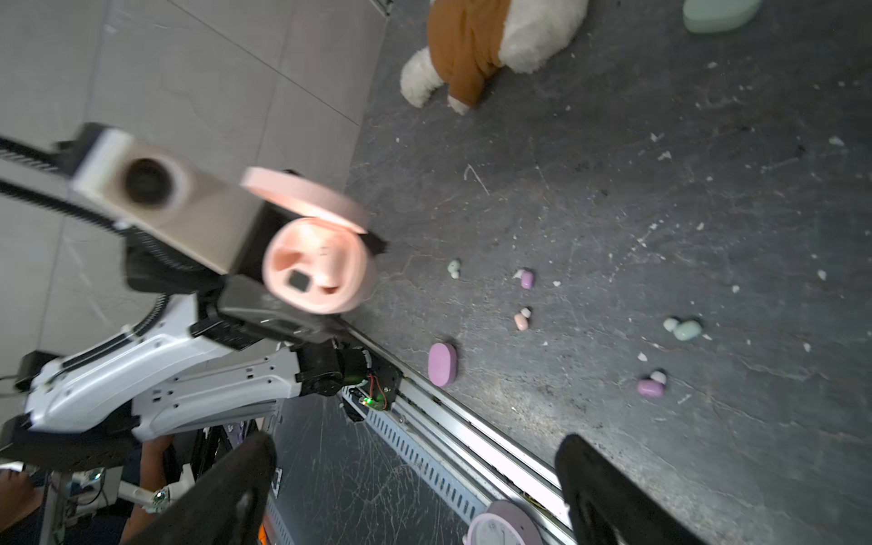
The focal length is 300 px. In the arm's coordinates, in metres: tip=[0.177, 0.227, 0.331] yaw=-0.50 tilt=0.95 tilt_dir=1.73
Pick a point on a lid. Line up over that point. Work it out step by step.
Lid: pixel (310, 199)
Going straight down, the gripper lands at: (606, 375)
Gap right in the picture ≈ -0.040 m
Gap up in the picture ≈ 0.084 m
Picture right, in the arm's axes = (cos(yaw), sin(yaw)) = (cos(-0.50), sin(-0.50)) = (0.878, -0.479)
Picture up, in the arm's axes = (-sin(yaw), cos(yaw)) = (0.479, 0.878)
Move = gap right * picture right + gap up * picture up = -0.040 * (0.878, -0.479) + 0.084 * (0.479, 0.878) = (0.005, 0.093) m
New position = tip + move = (0.177, 0.227) + (0.005, 0.093) = (0.182, 0.320) m
Length of the move = sqrt(0.005^2 + 0.093^2) = 0.093 m
Lined up to begin with (within 0.02 m)? 0.093 >= 0.02, so no
